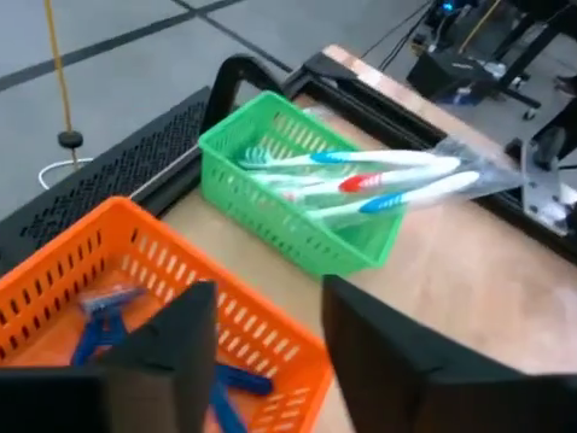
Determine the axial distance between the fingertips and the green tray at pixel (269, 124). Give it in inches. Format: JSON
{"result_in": 9.9}
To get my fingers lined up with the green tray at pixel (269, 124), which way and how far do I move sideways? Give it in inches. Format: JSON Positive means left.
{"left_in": -0.9}
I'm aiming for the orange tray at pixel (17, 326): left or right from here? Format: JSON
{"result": "left"}
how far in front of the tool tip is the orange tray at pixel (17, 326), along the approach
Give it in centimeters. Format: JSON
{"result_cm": 5.6}
